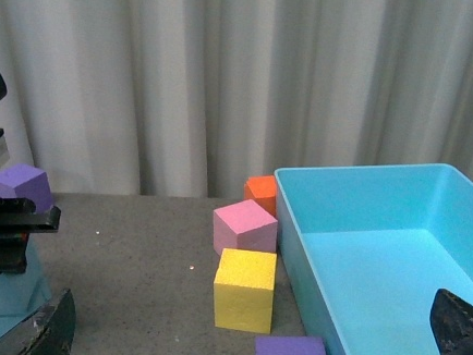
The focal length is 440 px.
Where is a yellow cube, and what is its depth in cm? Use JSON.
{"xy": [245, 277], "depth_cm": 44.1}
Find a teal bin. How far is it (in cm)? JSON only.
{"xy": [374, 239], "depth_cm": 60.1}
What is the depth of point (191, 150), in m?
0.668
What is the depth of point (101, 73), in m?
0.609
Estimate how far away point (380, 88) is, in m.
0.643
